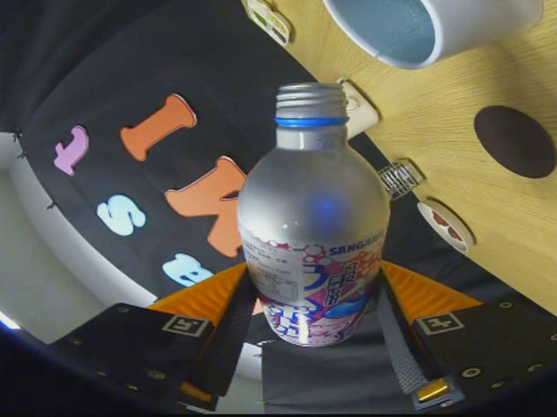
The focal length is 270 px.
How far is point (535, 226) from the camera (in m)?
0.217
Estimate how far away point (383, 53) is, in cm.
11.5
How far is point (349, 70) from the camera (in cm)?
39.9
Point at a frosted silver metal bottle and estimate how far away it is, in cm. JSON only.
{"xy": [311, 195], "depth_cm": 9.2}
